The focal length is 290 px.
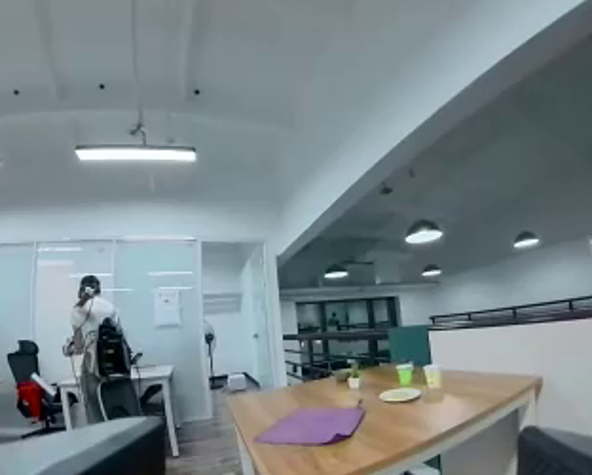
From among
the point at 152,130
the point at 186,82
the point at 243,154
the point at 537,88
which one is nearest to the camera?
the point at 537,88

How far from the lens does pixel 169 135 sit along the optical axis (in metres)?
3.392

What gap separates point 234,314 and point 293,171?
3177 millimetres

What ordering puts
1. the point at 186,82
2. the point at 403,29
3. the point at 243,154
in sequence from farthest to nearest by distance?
1. the point at 243,154
2. the point at 186,82
3. the point at 403,29

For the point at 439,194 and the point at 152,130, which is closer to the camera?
the point at 152,130

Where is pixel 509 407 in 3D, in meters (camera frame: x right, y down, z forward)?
(0.658, 0.513, 0.631)

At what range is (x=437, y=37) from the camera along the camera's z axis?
4.821ft

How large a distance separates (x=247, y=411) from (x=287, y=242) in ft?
9.612

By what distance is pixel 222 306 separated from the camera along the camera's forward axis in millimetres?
5502

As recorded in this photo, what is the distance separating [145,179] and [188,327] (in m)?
2.086

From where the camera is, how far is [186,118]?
336.5 centimetres

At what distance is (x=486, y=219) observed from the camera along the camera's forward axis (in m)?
4.762

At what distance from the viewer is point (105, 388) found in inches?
69.55

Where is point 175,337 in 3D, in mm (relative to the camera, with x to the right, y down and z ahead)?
(-1565, 1217, 3412)

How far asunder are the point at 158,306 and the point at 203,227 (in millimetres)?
1213

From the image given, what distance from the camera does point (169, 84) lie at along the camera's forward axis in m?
3.051

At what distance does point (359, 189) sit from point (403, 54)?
3.561 feet

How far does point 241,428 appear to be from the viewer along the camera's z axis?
805 millimetres

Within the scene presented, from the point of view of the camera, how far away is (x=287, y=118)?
3656 millimetres

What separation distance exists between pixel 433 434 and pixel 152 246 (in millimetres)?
3891

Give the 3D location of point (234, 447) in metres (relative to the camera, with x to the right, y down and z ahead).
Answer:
(-0.642, 1.915, 2.223)

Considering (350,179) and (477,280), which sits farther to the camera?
(477,280)

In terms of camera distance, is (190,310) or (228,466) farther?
(190,310)
